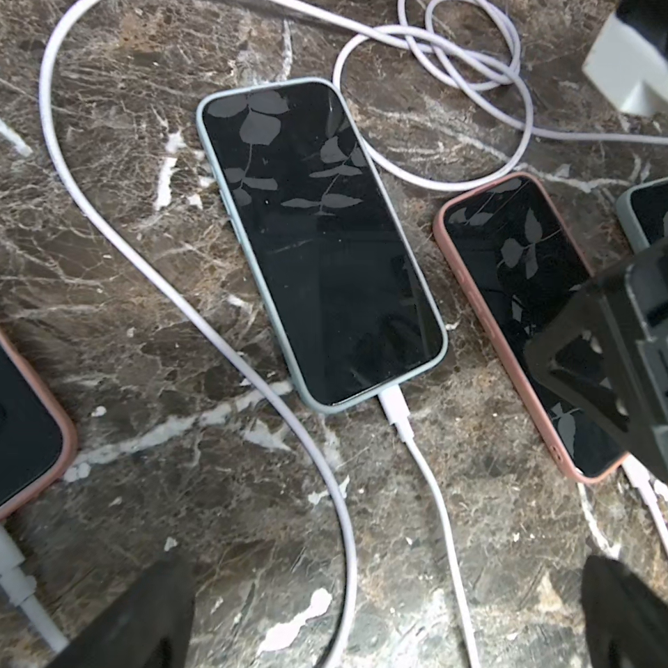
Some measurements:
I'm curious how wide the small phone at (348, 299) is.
7.5cm
